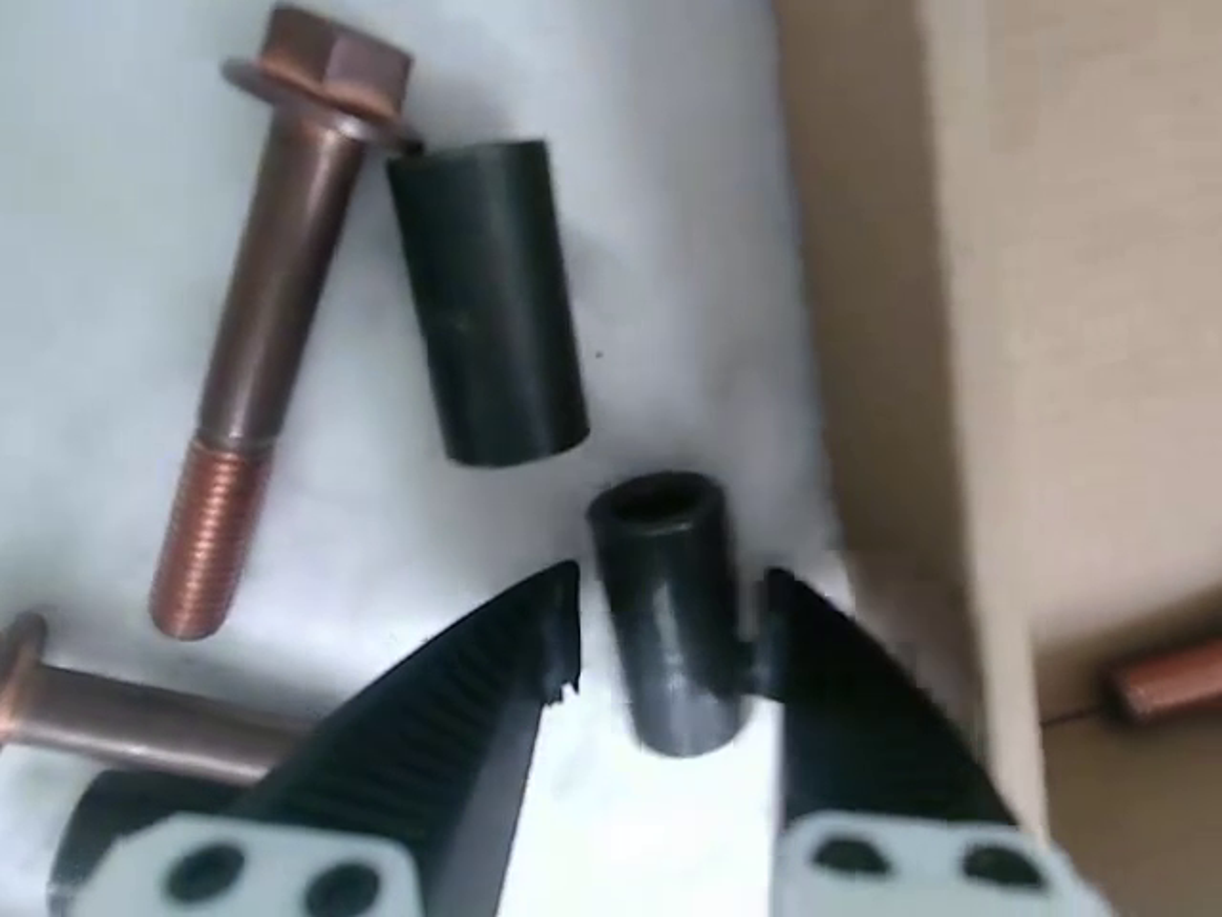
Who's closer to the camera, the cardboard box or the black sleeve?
The cardboard box
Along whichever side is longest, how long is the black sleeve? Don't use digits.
Four centimetres
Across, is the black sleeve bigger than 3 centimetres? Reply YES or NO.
NO
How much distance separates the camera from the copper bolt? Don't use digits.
Nine centimetres
